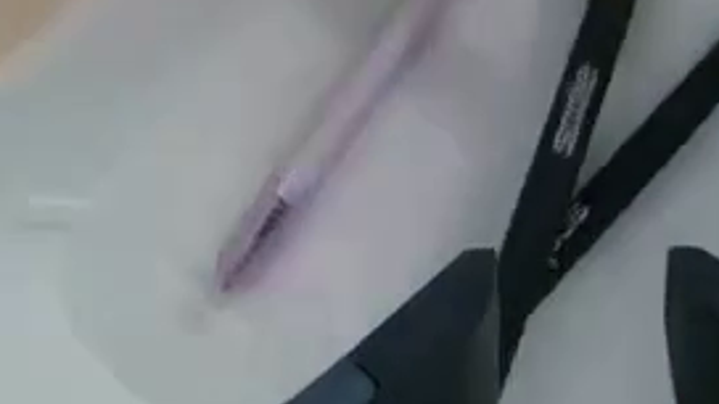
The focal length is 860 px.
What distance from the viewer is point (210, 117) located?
19.5 cm

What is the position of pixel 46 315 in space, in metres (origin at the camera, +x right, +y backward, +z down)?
(-0.064, -0.195, 0.023)

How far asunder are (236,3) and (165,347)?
76 millimetres

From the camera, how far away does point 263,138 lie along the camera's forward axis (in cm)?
19.3

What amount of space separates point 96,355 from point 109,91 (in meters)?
0.06

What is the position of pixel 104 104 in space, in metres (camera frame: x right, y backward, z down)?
(-0.054, -0.198, -0.022)

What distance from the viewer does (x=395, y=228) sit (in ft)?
0.62

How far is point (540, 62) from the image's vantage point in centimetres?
18.8

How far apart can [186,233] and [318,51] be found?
4.9cm

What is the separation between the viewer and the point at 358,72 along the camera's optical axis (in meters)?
0.19

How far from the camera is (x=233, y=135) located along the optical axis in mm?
194

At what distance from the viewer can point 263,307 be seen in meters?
0.19

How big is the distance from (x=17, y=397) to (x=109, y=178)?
1.86 inches

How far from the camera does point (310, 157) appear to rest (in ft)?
0.63

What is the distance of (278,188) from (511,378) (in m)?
0.07

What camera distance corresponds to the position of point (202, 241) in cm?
19.5

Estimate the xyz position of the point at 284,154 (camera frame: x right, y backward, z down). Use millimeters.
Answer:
(-16, -193, -11)

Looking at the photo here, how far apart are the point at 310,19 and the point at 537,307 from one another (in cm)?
8.1
